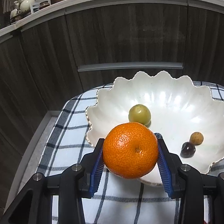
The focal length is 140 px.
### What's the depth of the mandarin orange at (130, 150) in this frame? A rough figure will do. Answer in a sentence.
The mandarin orange at (130, 150) sits 0.09 metres from the camera.

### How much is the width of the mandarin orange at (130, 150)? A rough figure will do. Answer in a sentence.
The breadth of the mandarin orange at (130, 150) is about 0.04 metres.

